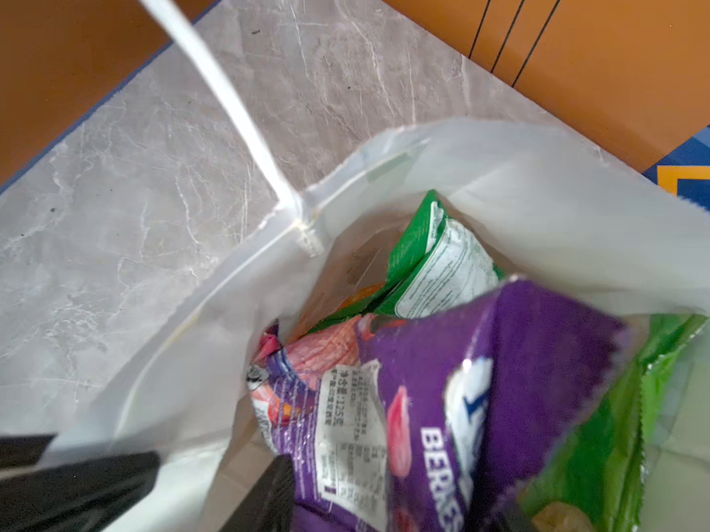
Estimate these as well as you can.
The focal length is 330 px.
By how much, and which way, is the green-white packet at (443, 272) off to the side of the gripper? Round it. Spell it out. Answer: right three centimetres
How much further along its pointing direction must the tool tip go to reach the level of the green-white packet at (443, 272)? Round it. Spell it out. Answer: eight centimetres
So is the big green packet at (601, 456) left of the fingers, or right of them? Answer: right
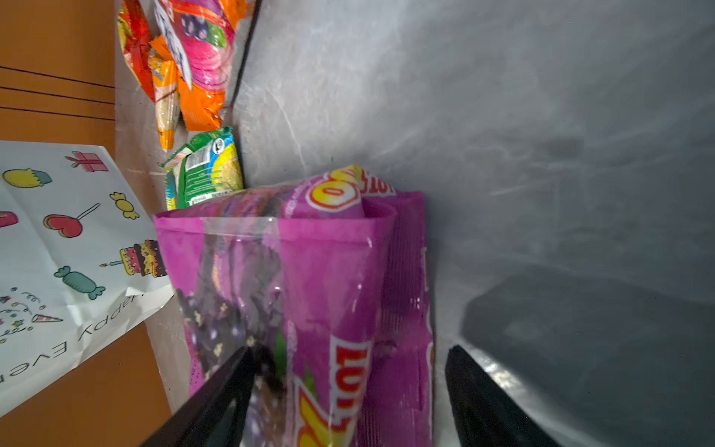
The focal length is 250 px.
By how much, and which way, is the green-white bag at (205, 170) off to the side of the gripper? Round it. Spell it out. Answer: left eleven centimetres
How much further along its pointing direction must the tool tip go to reach the level of the green-white bag at (205, 170)? Round it. Spell it out. Answer: thirteen centimetres
So is the purple grape bag at (309, 289) left of the fingers, or right of them? Answer: left
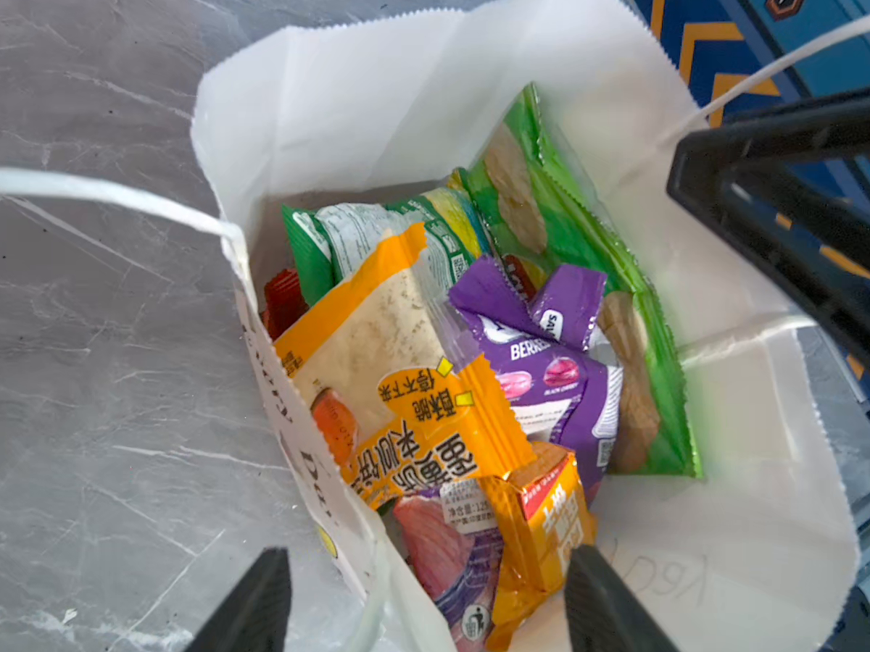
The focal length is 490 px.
How much further along its pointing direction must the tool tip go to reach the level of the orange packet at (406, 390)? Round it. Spell it out. Answer: six centimetres
